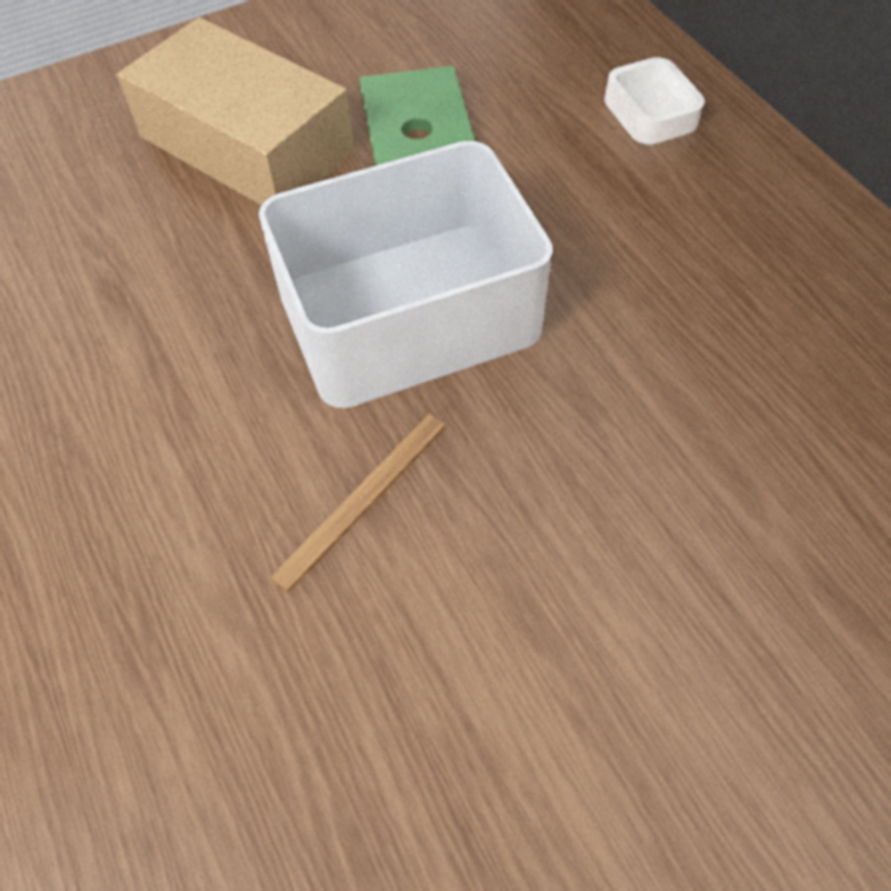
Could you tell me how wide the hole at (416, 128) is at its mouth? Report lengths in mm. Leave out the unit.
28
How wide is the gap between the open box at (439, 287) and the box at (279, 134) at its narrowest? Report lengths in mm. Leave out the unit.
71
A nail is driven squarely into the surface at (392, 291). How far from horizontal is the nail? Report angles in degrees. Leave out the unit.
90
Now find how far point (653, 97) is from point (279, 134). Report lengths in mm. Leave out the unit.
349
